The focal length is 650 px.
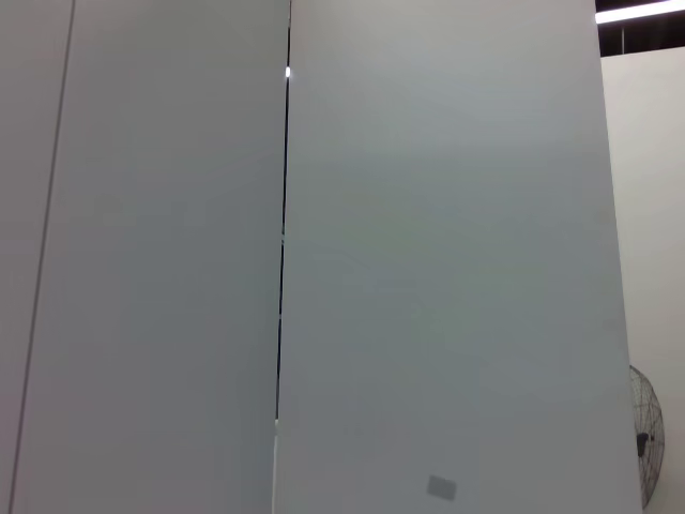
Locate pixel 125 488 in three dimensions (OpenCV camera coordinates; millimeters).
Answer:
(-167, 183, 524)

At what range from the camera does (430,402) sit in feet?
2.434

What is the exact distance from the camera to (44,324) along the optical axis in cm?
45.2

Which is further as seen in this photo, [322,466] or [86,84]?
[322,466]

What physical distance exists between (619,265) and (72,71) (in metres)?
0.571

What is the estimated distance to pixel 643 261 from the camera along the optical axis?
2493 mm

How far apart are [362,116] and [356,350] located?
1.003 feet

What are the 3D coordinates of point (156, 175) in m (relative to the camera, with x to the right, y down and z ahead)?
(-0.160, -0.076, 0.589)

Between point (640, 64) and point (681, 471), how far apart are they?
1.632 m

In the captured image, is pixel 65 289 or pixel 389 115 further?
pixel 389 115

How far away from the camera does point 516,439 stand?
70.6cm

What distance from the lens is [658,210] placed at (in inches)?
100.28

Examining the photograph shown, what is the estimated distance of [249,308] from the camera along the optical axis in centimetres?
74.6

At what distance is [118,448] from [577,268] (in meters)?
0.505

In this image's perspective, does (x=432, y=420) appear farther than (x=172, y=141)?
Yes

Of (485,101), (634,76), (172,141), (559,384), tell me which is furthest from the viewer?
(634,76)

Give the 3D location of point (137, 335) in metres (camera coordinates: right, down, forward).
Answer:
(-0.166, 0.064, 0.549)

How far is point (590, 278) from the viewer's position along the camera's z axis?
72.0cm

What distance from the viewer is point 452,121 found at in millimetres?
811

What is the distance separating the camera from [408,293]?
77.8 centimetres

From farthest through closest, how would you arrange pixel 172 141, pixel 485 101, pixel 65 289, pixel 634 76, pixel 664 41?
pixel 664 41 → pixel 634 76 → pixel 485 101 → pixel 172 141 → pixel 65 289

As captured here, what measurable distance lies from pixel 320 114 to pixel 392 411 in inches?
15.69

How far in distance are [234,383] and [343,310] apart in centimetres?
16.8
